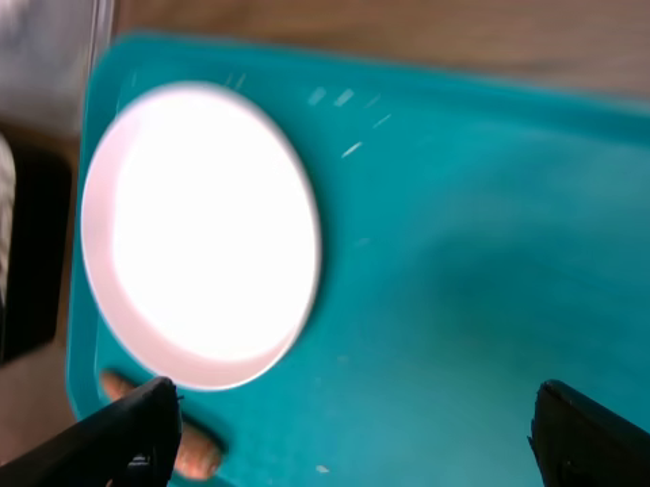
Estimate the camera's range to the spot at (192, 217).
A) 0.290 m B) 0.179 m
A
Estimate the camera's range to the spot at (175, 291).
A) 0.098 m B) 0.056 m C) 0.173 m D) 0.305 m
D
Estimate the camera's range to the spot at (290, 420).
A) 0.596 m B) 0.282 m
B
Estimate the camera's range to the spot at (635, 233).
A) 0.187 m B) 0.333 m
A
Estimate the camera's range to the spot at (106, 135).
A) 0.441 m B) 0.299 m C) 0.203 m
B
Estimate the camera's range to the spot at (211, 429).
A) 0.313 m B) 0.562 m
A
